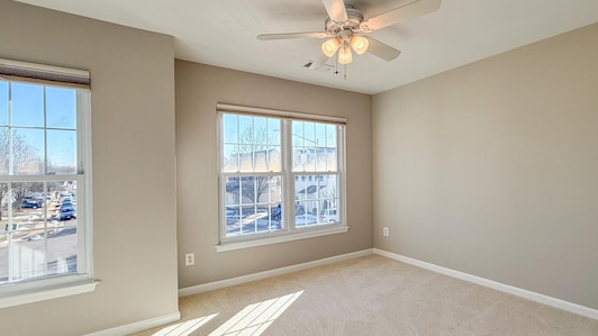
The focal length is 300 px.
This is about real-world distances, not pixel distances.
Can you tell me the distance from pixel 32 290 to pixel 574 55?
458cm

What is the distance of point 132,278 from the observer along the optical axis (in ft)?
7.88

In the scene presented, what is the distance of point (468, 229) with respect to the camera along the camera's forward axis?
11.1 feet

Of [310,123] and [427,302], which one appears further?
[310,123]

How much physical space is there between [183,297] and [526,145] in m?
3.69

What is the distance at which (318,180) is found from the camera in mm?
4166

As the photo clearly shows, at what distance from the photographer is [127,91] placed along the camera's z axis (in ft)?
7.99

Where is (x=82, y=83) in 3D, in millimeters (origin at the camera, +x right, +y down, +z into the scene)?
(-1586, -616, 2268)

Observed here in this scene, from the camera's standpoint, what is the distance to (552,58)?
2727 mm

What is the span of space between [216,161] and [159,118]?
900 millimetres

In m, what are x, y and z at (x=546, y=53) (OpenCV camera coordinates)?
(2.24, -1.04, 2.76)

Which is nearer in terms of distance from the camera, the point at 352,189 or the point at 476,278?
the point at 476,278

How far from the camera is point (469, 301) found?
112 inches

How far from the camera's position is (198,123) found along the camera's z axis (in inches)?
127

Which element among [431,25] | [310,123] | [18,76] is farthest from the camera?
[310,123]

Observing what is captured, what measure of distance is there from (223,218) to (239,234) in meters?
0.29

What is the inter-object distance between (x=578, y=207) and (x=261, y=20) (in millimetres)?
3077

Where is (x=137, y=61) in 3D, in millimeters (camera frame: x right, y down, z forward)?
(-1297, -856, 2486)

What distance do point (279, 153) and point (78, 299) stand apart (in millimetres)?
2402

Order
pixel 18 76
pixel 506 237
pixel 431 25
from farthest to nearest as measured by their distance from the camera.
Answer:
pixel 506 237 → pixel 431 25 → pixel 18 76

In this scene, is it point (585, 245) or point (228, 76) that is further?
point (228, 76)

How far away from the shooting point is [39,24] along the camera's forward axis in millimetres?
2173

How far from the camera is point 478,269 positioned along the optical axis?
10.8 ft
